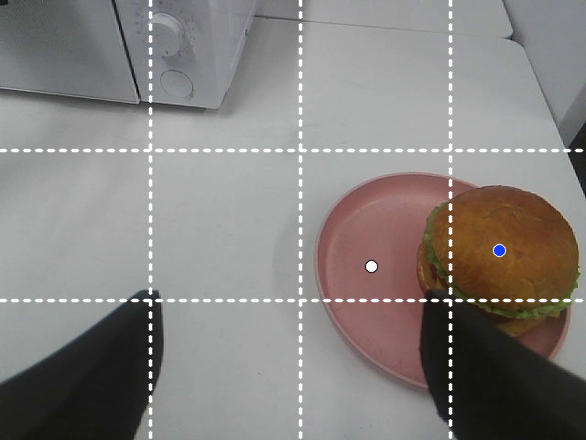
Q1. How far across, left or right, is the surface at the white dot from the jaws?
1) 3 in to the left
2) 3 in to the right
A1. 2

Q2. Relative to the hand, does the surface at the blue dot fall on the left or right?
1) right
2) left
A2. 1

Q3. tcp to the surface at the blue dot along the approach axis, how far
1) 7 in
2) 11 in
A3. 1

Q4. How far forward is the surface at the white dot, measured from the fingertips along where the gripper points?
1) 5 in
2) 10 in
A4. 2

